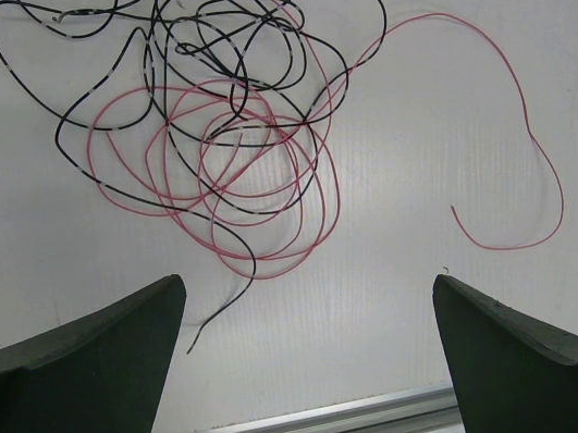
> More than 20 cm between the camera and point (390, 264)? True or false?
True.
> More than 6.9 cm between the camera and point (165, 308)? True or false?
True.
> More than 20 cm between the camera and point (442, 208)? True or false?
True.
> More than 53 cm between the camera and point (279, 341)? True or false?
False.
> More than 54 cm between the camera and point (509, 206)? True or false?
False.
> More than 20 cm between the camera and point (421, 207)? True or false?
True.
